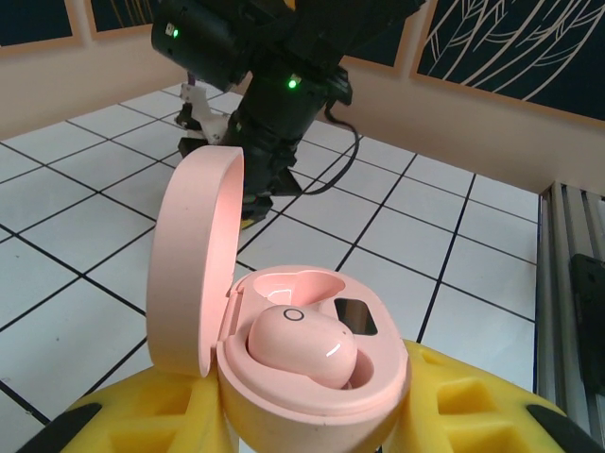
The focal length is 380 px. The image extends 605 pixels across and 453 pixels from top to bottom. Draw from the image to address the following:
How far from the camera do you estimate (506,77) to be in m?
0.585

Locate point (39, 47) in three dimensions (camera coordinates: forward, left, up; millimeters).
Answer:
(531, 375, 260)

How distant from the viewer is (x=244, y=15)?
0.241 meters

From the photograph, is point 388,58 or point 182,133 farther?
point 388,58

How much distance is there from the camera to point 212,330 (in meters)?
0.073

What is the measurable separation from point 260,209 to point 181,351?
27.7 centimetres

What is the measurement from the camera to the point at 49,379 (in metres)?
0.272

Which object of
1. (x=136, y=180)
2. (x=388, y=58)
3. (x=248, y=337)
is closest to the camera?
(x=248, y=337)

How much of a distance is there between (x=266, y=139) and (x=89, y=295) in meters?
0.215

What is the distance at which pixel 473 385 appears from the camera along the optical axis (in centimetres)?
6.9

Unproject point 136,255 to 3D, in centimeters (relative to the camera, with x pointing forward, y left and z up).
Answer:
(37.9, 16.7, -2.7)

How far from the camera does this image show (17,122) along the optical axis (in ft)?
1.767

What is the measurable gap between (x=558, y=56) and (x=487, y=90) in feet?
0.328

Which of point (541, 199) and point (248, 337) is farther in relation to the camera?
point (541, 199)

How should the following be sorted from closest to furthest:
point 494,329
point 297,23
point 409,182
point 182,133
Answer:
point 297,23
point 494,329
point 409,182
point 182,133

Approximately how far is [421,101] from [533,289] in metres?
0.388

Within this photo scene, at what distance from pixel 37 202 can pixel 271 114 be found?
1.070 feet

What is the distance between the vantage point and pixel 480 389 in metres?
0.067

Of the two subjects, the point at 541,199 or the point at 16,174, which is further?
the point at 541,199

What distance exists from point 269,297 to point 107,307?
281 mm

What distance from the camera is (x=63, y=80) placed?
0.577 metres

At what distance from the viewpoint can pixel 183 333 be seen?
6.1 cm

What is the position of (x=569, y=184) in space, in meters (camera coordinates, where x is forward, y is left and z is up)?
(0.618, -0.449, 0.074)
